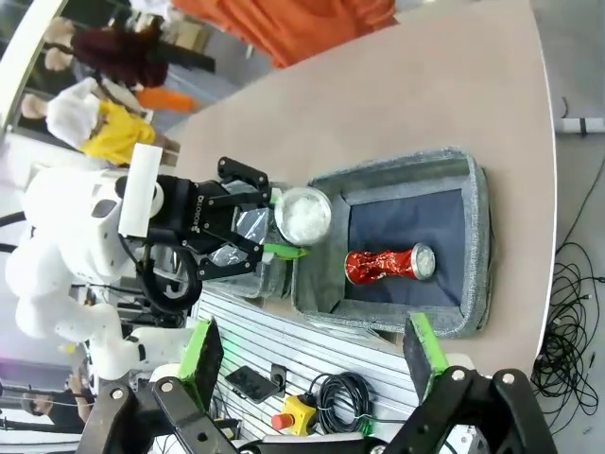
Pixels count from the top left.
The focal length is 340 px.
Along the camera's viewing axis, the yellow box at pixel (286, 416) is 69.3 cm out.
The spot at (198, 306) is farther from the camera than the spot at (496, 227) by 79.4 cm.
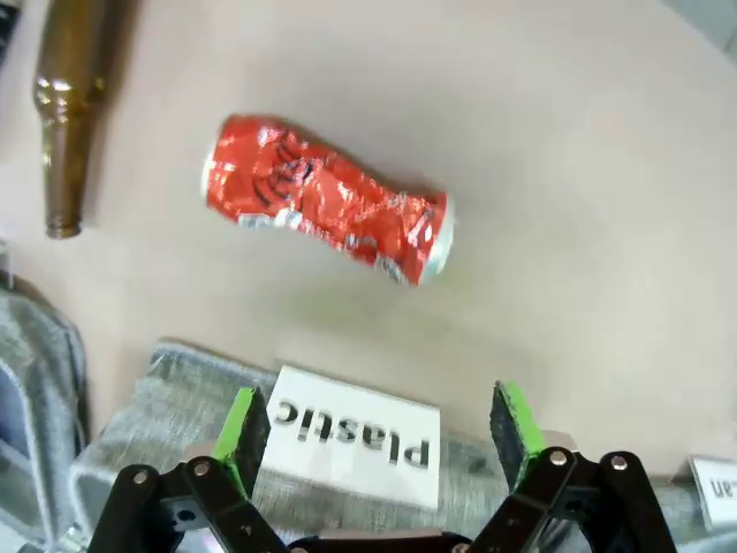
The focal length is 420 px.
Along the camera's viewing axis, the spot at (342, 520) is 19.0 cm out.
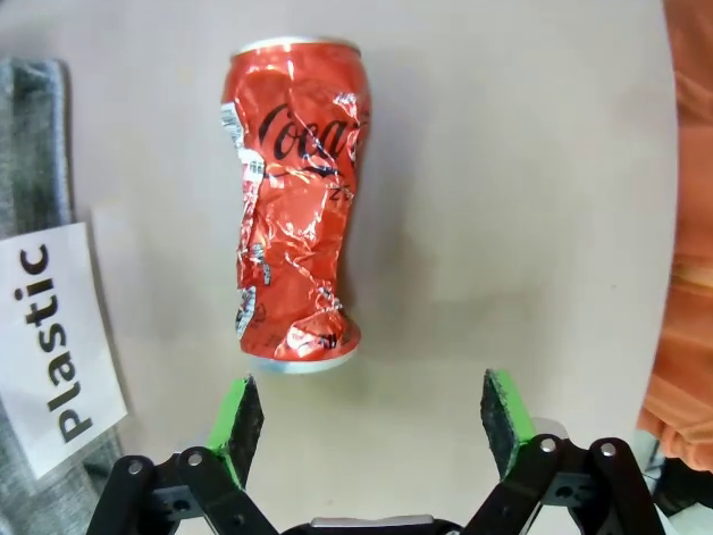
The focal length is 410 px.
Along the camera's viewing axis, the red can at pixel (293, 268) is 14.8 cm out.
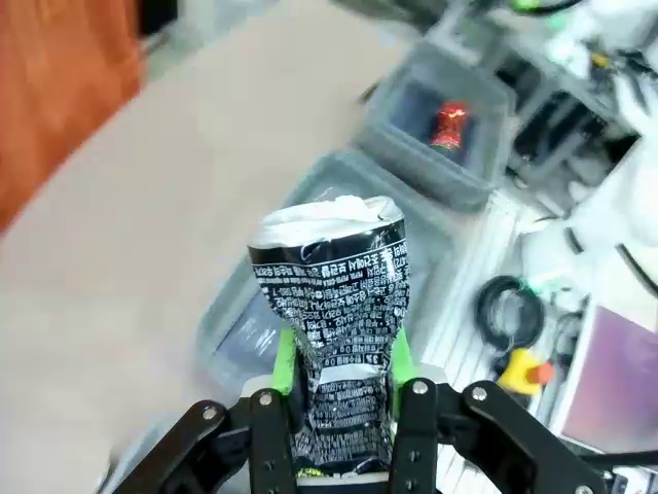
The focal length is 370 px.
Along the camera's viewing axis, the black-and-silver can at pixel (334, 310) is 11.4 cm out.
